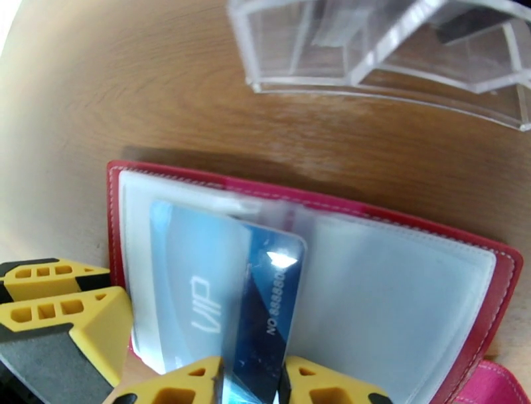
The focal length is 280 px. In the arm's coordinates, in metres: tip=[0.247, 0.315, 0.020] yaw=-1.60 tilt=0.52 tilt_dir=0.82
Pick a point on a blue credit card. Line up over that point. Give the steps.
Blue credit card: at (266, 299)
Where the gripper would land: (268, 357)
Offset right in the picture ≈ 0.002 m
Offset up in the picture ≈ 0.026 m
Picture right, in the arm's axes = (cos(yaw), sin(yaw)) = (cos(-1.60), sin(-1.60)) = (-0.029, -1.000)
Picture up, in the arm's axes = (-sin(yaw), cos(yaw)) = (1.000, -0.029)
Move = offset right · picture right + offset up · picture up = 0.002 · (-0.029, -1.000) + 0.026 · (1.000, -0.029) = (0.026, -0.003) m
New position = tip + move = (0.247, 0.315) + (0.026, -0.003) = (0.273, 0.312) m
Length of the move = √(0.026² + (-0.003)²) = 0.026 m
Lined up to begin with (within 0.02 m)? 0.026 ≥ 0.02, so no
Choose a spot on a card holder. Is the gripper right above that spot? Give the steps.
Card holder: at (398, 292)
Where the gripper would land: (268, 357)
Offset right in the picture ≈ 0.040 m
Offset up in the picture ≈ 0.028 m
Picture right, in the arm's axes = (cos(yaw), sin(yaw)) = (cos(-1.60), sin(-1.60)) = (-0.029, -1.000)
Picture up, in the arm's axes = (-sin(yaw), cos(yaw)) = (1.000, -0.029)
Move = offset right · picture right + offset up · picture up = 0.040 · (-0.029, -1.000) + 0.028 · (1.000, -0.029) = (0.027, -0.041) m
New position = tip + move = (0.247, 0.315) + (0.027, -0.041) = (0.274, 0.274) m
Length of the move = √(0.027² + (-0.041)²) = 0.049 m
Lined up (within 0.02 m)? 0.049 ≥ 0.02, so no
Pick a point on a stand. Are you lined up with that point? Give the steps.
Stand: at (398, 53)
Where the gripper would land: (268, 357)
Offset right in the picture ≈ 0.041 m
Offset up in the picture ≈ 0.100 m
Picture right, in the arm's axes = (cos(yaw), sin(yaw)) = (cos(-1.60), sin(-1.60)) = (-0.029, -1.000)
Picture up, in the arm's axes = (-sin(yaw), cos(yaw)) = (1.000, -0.029)
Move = offset right · picture right + offset up · picture up = 0.041 · (-0.029, -1.000) + 0.100 · (1.000, -0.029) = (0.099, -0.044) m
New position = tip + move = (0.247, 0.315) + (0.099, -0.044) = (0.346, 0.271) m
Length of the move = √(0.099² + (-0.044)²) = 0.108 m
Lined up (within 0.02 m)? 0.108 ≥ 0.02, so no
